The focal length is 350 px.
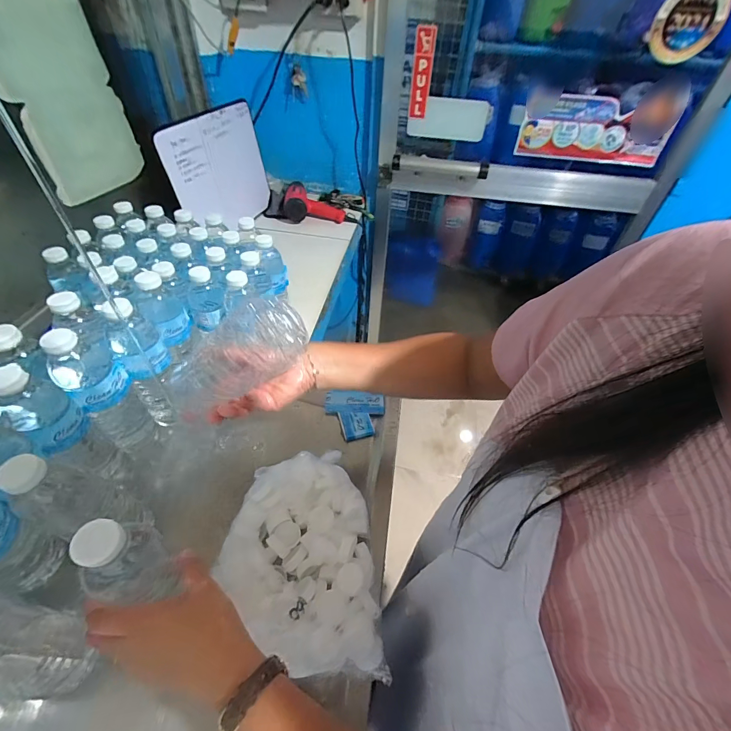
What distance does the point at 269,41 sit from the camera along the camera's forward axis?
1.041 m

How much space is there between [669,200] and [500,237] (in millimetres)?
1113

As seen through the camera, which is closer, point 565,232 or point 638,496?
point 638,496

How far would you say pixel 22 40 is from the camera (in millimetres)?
547

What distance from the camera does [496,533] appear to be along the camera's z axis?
25.3cm

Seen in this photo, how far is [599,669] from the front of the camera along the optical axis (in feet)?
0.524

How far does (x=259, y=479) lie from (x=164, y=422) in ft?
0.707

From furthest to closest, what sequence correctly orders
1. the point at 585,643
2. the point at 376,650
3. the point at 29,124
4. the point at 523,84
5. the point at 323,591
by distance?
1. the point at 523,84
2. the point at 29,124
3. the point at 323,591
4. the point at 376,650
5. the point at 585,643

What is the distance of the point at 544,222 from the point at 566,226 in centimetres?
14.2

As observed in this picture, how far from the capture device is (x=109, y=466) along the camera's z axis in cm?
50.6

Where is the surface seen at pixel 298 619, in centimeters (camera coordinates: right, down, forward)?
(-6.9, 26.3, 36.7)

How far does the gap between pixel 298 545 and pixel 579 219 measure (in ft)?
7.844

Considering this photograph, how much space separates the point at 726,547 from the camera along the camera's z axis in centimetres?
13.7

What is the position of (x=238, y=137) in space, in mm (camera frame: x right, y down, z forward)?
(-364, -651, 1010)

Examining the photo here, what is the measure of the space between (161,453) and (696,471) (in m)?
0.591

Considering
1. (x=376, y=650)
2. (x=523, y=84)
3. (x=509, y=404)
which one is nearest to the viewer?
(x=509, y=404)

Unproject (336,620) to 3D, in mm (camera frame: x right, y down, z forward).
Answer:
(-30, 268, 372)

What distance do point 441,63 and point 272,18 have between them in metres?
0.985

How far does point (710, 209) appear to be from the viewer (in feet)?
3.525

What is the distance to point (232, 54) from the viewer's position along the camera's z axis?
0.926 m

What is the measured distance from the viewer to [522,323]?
33.5 centimetres

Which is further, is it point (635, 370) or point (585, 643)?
point (635, 370)

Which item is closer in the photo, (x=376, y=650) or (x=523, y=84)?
(x=376, y=650)
